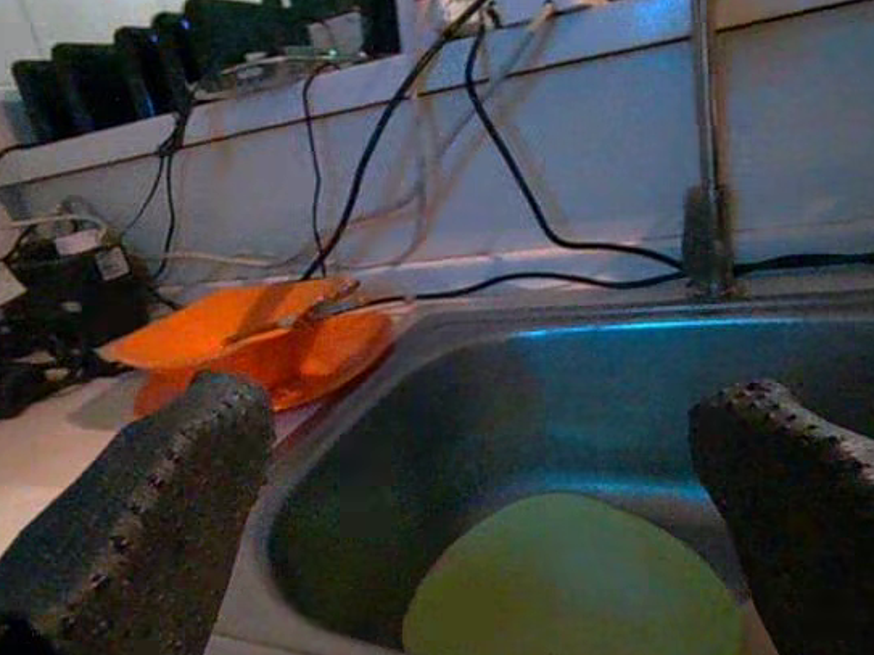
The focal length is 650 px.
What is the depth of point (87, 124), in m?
0.813
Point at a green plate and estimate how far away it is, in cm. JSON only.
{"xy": [577, 599], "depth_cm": 46.7}
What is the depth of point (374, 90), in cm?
59.9
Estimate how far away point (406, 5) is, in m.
0.620
